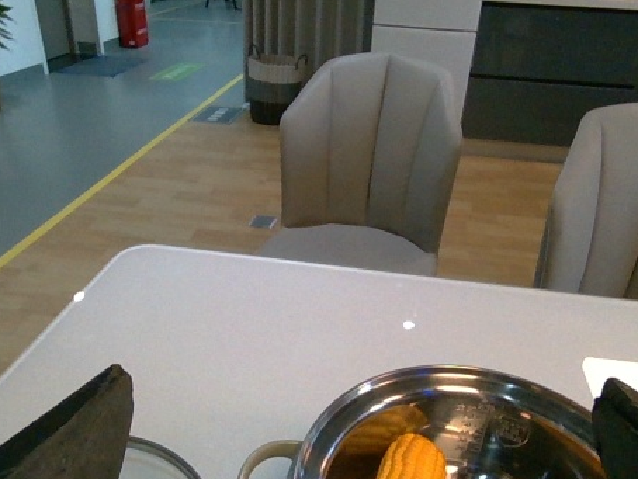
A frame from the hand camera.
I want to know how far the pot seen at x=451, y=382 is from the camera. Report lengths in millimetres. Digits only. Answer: 420
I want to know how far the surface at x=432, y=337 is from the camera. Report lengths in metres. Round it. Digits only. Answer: 0.70
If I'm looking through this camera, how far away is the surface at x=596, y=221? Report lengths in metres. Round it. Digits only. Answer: 1.14
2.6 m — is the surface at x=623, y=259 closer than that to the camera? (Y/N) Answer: Y
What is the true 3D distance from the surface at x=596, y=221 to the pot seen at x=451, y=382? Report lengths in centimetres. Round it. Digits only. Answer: 86
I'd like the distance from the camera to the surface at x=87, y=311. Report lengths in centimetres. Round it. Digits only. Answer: 72
